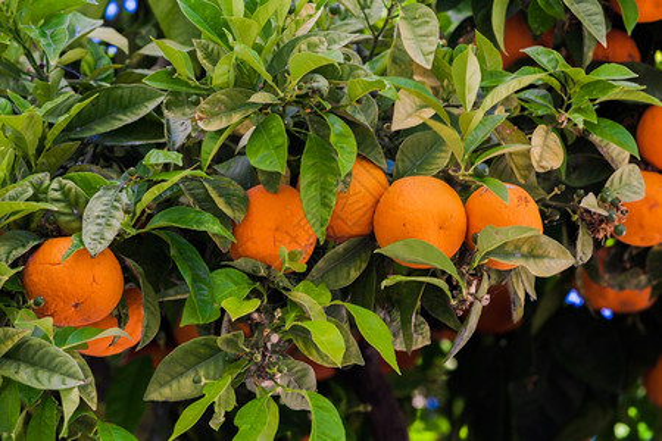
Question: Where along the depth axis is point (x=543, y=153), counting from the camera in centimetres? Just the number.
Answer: 118.3

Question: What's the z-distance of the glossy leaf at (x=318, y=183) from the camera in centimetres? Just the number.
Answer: 112.3

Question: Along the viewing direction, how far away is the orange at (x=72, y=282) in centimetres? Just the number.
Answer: 109.8

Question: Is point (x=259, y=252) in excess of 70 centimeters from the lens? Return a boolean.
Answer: True

